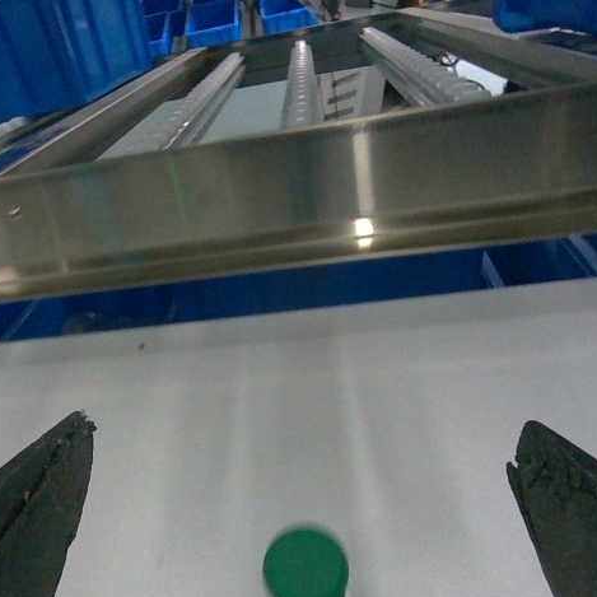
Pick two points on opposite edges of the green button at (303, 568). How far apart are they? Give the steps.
Real size ~ 3.6 cm
Edges: (262, 568), (348, 568)
Apparent size = 348 - 262 = 86 px
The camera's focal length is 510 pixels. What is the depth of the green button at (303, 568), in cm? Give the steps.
Distance = focal length * real size / apparent size = 510 * 3.6 / 86 = 21.3 cm
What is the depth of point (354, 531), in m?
0.296
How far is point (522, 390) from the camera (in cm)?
34.7
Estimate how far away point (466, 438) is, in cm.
32.8
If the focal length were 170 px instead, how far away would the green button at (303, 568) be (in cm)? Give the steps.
Distance = focal length * real size / apparent size = 170 * 3.6 / 86 = 7.1 cm
